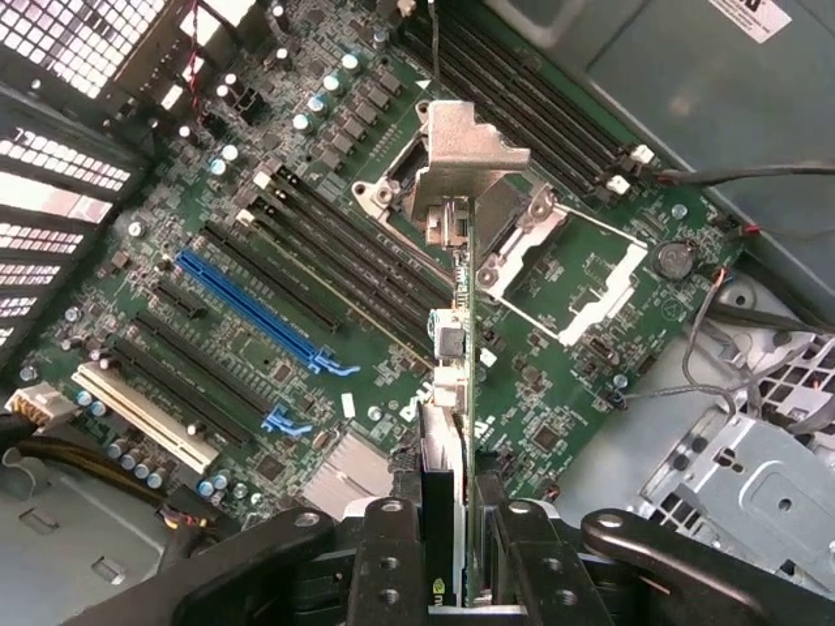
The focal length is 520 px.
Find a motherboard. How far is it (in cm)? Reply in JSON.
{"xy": [239, 346], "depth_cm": 28.5}
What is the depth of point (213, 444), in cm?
28.7
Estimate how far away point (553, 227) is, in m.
0.273
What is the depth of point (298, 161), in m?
0.278
